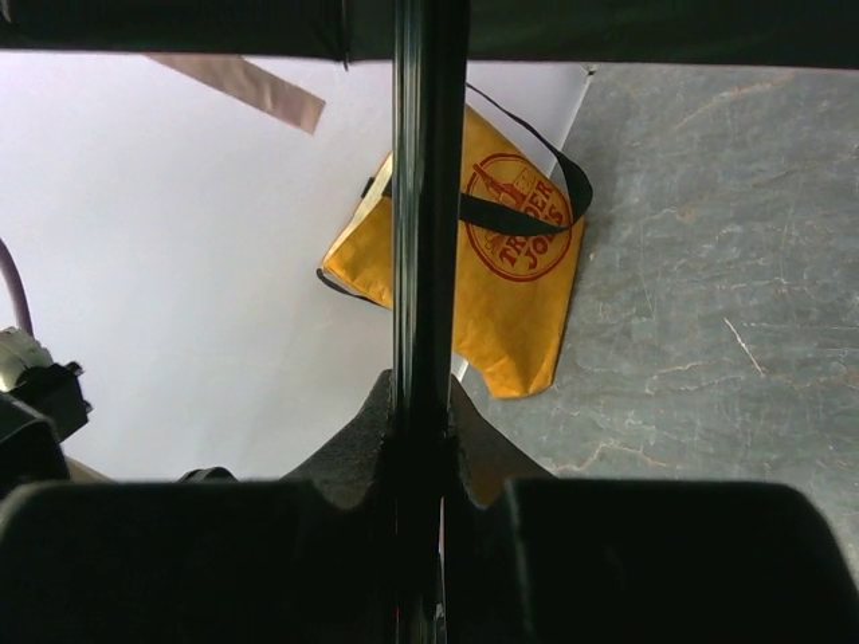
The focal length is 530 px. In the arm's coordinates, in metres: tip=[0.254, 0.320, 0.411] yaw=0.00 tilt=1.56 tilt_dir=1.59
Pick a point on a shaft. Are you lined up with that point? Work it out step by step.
Shaft: pixel (427, 201)
Where the gripper would land if lowered straight down: right of the image
Offset right in the image: about 0.058 m (as if seen from straight overhead; perspective puts the point's pixel left of the landing spot)
Offset up in the image: about -0.008 m
Image right, in the arm's axes = (cos(yaw), sin(yaw)) = (cos(0.00), sin(0.00)) = (1.000, 0.000)
Image up, in the arm's axes = (-sin(yaw), cos(yaw)) = (0.000, 1.000)
Move = offset right * image right + offset up * image up = 0.058 * (1.000, 0.000) + (-0.008) * (0.000, 1.000) = (0.058, -0.008) m
New position = tip + move = (0.254, 0.320) + (0.058, -0.008) = (0.312, 0.312) m
Length of the move = sqrt(0.058^2 + (-0.008)^2) = 0.059 m
Lined up (within 0.02 m)? 0.059 >= 0.02, so no
